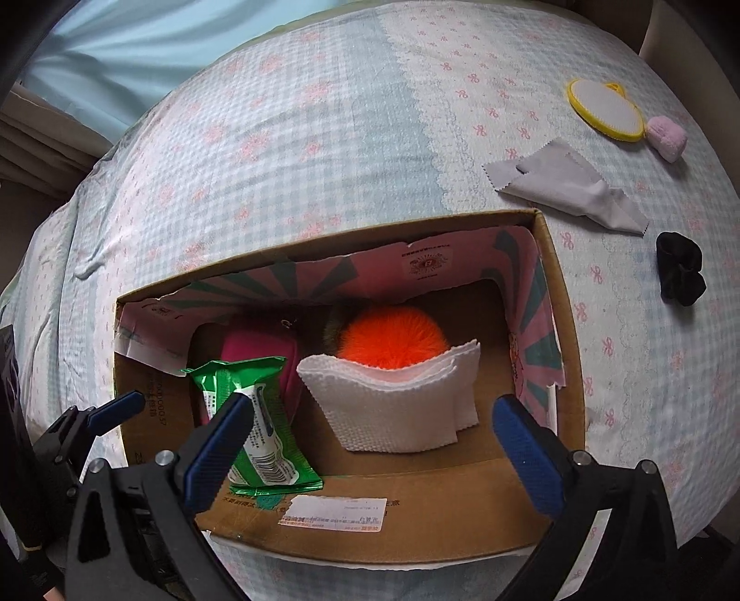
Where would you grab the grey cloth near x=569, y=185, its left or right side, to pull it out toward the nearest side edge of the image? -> right
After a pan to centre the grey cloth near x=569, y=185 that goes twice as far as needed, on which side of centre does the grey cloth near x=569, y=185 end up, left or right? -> left
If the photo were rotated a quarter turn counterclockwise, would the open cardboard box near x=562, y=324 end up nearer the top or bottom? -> top
